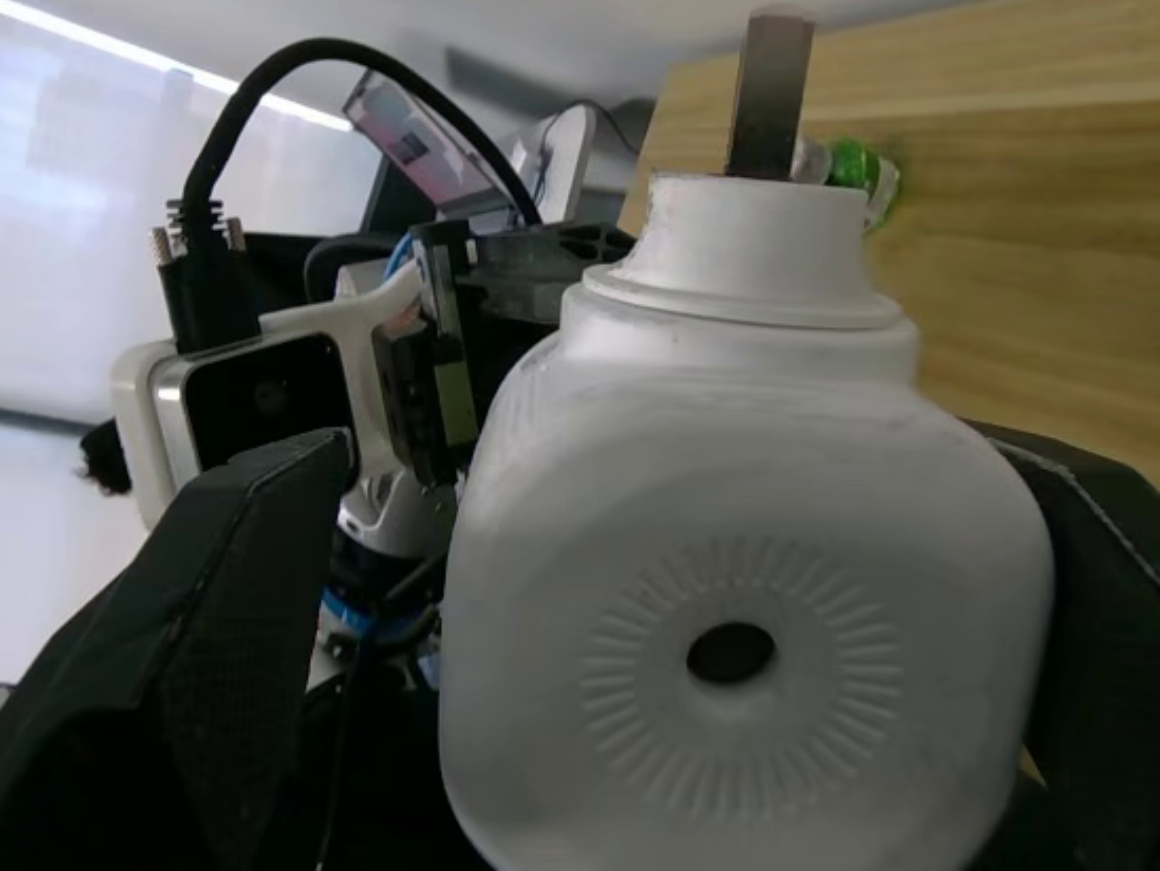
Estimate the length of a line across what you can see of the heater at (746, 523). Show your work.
Physical size: about 5.4 cm
Edges: (457, 523), (1044, 523)
Size in the image = 1044 - 457 = 587 px
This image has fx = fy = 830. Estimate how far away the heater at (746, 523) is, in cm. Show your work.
Distance from the camera = focal length * physical size / size in the image = 830 * 5.4 / 587 = 7.6 cm
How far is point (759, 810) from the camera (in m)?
0.080
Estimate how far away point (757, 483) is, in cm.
7.2
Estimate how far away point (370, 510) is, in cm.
31.4
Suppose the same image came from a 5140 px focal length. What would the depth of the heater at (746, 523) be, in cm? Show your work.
Distance from the camera = focal length * physical size / size in the image = 5140 * 5.4 / 587 = 47.3 cm
